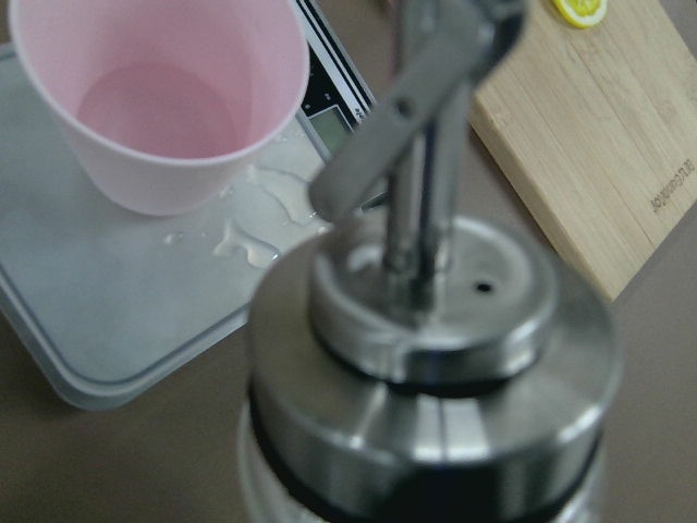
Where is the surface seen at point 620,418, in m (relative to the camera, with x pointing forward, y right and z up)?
(0.339, 0.182, -0.107)

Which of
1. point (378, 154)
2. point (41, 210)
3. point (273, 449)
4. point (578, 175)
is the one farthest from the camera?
point (578, 175)

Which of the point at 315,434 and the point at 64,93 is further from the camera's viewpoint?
the point at 64,93

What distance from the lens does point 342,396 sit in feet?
0.39

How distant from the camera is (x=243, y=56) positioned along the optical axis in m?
0.17

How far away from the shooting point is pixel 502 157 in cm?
33.0

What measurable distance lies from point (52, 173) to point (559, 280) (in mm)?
185

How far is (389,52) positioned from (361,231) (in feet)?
0.70

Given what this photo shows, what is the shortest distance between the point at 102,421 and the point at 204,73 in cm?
15.3

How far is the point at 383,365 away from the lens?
11.7 centimetres

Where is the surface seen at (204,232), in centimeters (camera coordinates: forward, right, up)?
(21.3, -6.1, 1.2)

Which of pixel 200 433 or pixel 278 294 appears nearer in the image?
pixel 278 294

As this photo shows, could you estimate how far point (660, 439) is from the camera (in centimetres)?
35.0

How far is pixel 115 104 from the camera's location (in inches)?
7.60

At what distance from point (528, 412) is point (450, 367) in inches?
0.85

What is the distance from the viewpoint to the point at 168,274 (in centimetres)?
20.4

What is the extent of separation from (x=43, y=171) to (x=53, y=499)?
0.13m

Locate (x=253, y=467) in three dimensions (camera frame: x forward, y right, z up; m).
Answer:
(0.143, -0.028, -0.059)

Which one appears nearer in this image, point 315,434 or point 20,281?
point 315,434

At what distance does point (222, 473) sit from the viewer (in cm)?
23.4

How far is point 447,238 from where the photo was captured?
4.88 inches

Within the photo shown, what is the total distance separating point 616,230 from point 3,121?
1.164 ft

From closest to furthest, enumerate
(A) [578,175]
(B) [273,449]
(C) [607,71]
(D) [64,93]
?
(B) [273,449], (D) [64,93], (A) [578,175], (C) [607,71]
